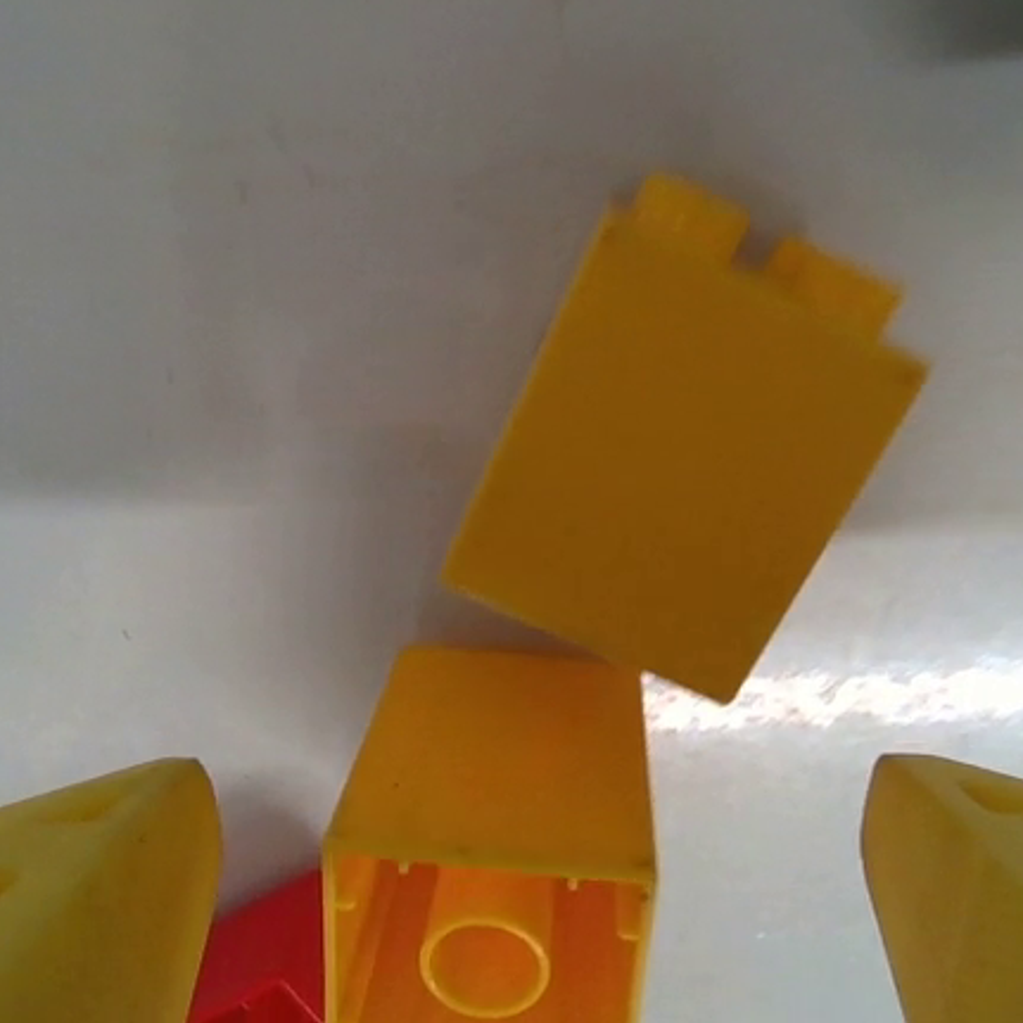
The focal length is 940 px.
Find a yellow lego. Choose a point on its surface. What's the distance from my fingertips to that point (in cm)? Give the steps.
Where the fingertips would meet: pixel (539, 806), depth ~ 9.4 cm
Yellow lego: pixel (490, 774), depth ~ 9.8 cm
Forward = object depth - fingertip depth = 9.8 - 9.4 = 0.4 cm
Right of the fingertips ~ -0.5 cm
Down from the fingertips ~ -0.2 cm
Distance = sqrt(forward**2 + right**2 + down**2) = sqrt(0.4**2 + (-0.5)**2 + (-0.2)**2) = 0.7 cm
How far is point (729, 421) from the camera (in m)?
0.08
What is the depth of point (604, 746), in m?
0.10
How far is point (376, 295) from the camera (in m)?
0.11
